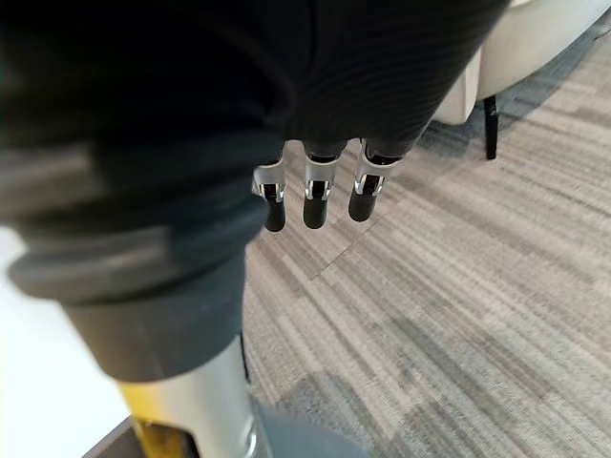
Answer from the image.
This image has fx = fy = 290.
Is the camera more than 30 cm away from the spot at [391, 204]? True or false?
true

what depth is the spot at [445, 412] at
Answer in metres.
0.468 m

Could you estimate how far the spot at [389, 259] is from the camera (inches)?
25.1 in

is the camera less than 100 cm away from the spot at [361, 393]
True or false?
true

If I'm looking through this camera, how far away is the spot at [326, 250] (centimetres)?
72.4 cm

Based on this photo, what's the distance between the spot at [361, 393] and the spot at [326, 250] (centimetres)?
32.4 cm

